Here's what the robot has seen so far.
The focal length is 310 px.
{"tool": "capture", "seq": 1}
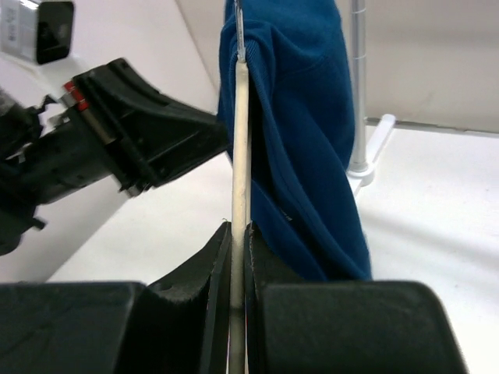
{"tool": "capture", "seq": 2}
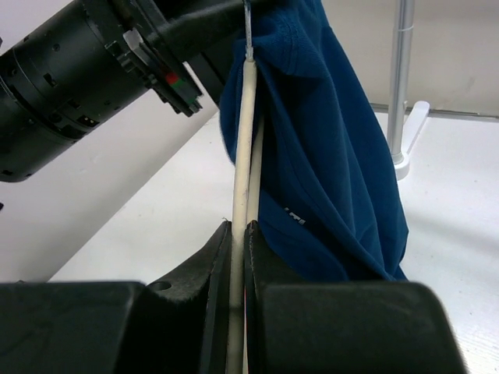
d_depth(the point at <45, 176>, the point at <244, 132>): 19 inches.
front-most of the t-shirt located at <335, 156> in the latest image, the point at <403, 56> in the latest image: The t-shirt located at <335, 156> in the latest image.
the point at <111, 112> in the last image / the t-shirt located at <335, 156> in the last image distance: 5 inches.
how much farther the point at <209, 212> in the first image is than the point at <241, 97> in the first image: 21 inches.
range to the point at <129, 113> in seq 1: 9 inches.
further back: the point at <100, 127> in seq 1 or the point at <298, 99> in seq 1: The point at <100, 127> in seq 1.
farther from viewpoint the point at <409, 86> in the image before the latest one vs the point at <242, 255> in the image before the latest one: The point at <409, 86> in the image before the latest one.
